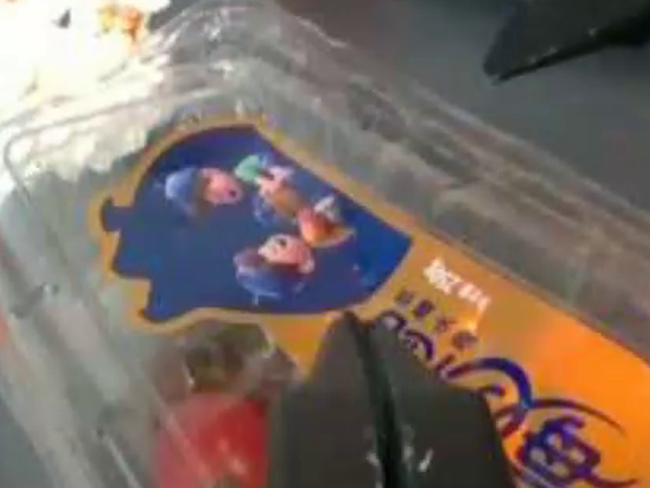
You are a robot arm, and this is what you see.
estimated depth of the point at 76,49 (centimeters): 27.3
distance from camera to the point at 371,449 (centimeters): 11.3
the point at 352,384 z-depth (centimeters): 12.7
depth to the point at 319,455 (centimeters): 11.2
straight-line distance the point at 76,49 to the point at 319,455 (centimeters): 19.6
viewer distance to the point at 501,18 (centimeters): 31.6
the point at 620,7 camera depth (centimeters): 17.7
